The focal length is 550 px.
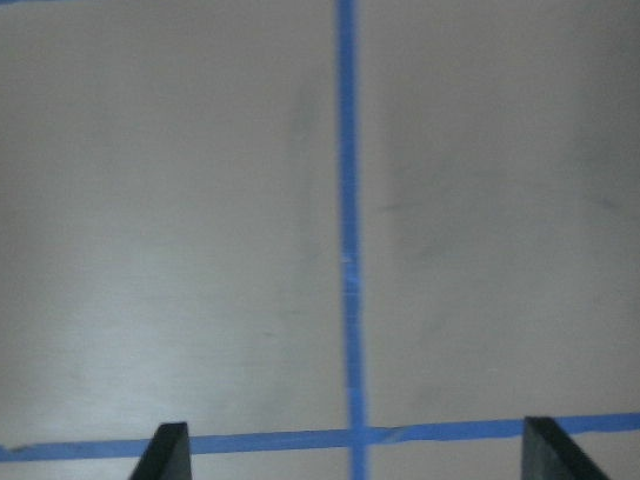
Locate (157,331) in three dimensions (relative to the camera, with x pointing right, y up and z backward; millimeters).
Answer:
(-85, -48, -285)

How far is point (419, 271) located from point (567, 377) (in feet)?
0.31

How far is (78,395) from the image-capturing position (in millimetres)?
289

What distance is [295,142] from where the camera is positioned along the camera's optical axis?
0.27 metres

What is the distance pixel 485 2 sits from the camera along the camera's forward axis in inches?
10.44

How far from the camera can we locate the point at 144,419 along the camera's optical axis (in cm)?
29.1

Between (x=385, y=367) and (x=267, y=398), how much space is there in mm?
64

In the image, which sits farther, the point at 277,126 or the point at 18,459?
the point at 18,459

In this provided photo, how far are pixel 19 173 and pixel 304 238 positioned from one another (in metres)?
0.15

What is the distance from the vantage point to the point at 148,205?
0.911 ft

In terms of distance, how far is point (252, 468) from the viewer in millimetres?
293

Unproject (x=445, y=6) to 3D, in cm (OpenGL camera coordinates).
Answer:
(6.1, 11.3, -26.6)

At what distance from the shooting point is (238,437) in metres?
0.29

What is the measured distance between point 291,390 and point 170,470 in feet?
0.54

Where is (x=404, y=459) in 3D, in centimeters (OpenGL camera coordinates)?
(4.5, -11.6, -29.2)

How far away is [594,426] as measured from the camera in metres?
0.29

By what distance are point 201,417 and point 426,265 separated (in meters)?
0.14

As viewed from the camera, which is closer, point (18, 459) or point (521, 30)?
point (521, 30)

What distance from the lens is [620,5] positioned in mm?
265

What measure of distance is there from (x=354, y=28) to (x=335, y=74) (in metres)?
0.02
